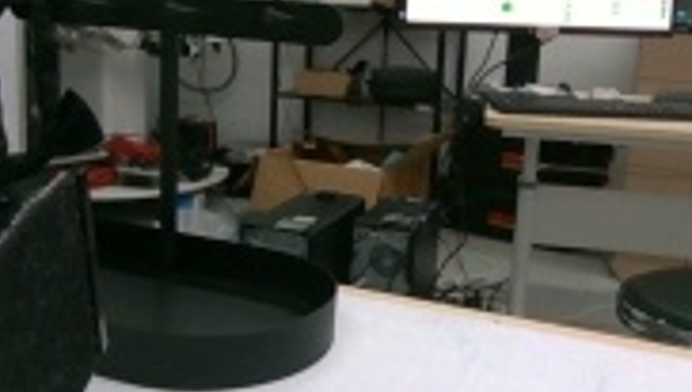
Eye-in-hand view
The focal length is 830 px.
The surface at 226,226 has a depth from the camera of 3.01 metres.
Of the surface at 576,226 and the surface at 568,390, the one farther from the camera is the surface at 576,226.
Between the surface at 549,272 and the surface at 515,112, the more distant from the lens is the surface at 549,272.
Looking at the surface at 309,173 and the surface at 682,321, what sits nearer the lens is the surface at 682,321.
